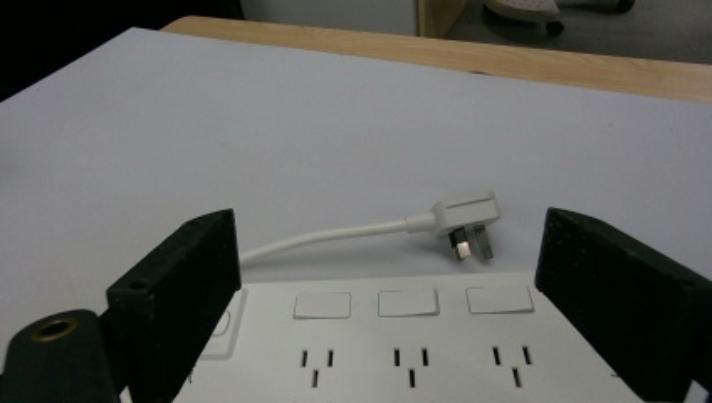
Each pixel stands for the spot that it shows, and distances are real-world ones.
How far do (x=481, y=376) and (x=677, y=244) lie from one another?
148 mm

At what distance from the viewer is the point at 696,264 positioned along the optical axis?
0.647 ft

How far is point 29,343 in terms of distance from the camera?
56 mm

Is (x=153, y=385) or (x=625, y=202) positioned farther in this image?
(x=625, y=202)

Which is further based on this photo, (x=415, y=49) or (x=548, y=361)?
(x=415, y=49)

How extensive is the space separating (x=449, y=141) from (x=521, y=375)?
18.4cm

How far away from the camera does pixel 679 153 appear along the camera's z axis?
0.248 metres

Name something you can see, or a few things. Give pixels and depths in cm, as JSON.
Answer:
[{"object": "strip", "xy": [403, 345], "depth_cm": 17.0}, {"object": "plug", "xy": [464, 220], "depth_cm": 20.3}]

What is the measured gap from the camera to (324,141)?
12.47 inches

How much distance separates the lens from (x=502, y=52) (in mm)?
395

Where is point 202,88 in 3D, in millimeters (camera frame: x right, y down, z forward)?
(-175, -129, 416)

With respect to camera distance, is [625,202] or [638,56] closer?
[625,202]

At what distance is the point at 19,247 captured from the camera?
291 mm

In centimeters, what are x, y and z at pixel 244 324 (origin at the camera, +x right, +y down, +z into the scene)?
(-5.8, 6.4, 18.9)

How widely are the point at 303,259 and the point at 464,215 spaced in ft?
0.347

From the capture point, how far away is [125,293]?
0.202 feet

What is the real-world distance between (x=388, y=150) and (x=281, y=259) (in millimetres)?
123

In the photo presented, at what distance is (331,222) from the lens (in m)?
0.256
